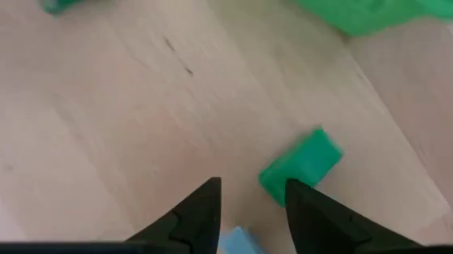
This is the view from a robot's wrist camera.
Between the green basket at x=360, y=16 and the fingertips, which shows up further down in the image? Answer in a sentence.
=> In the image, the fingertips appear further down.
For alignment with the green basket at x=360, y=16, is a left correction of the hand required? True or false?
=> false
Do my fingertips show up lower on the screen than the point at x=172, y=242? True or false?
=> False.
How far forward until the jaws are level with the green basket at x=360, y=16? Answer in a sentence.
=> The approach depth from the fingertips to the green basket at x=360, y=16 is about 2.4 cm.
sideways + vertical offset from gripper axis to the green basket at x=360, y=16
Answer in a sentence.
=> To line the gripper up with the green basket at x=360, y=16 in its own frame, it should move 4.2 cm right and 6.8 cm up.
